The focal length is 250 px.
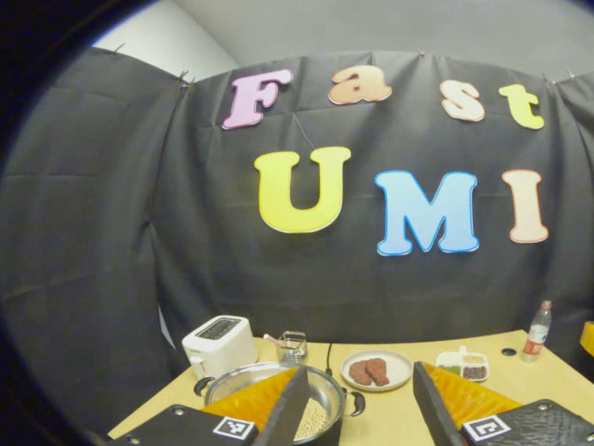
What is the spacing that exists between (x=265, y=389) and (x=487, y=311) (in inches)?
38.38

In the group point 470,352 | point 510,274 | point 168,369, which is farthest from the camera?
point 168,369

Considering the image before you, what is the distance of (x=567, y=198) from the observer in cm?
57.2

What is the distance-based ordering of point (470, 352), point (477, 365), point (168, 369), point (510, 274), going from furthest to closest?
1. point (168, 369)
2. point (510, 274)
3. point (470, 352)
4. point (477, 365)

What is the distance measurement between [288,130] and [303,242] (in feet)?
1.640

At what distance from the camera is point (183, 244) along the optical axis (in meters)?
1.020

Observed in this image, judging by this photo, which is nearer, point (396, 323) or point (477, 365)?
point (477, 365)

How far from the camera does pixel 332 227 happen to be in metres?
0.870

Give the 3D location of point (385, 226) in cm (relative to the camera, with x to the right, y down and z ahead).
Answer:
(30.5, 0.9, 82.2)

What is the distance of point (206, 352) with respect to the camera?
542mm

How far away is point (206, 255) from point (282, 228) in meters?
0.359

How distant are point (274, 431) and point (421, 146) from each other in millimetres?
959

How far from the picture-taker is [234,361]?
600 millimetres

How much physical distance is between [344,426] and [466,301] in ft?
2.218

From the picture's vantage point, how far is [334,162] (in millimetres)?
873

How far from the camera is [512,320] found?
642 millimetres

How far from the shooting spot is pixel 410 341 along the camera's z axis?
771mm

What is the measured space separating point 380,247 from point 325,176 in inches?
13.71

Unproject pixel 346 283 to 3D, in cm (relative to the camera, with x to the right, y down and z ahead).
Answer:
(17.1, 24.3, 85.3)

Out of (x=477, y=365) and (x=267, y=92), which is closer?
(x=477, y=365)

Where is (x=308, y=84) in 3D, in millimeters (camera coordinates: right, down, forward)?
(5, -680, 935)

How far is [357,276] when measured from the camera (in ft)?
2.768

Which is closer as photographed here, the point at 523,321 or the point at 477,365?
the point at 477,365
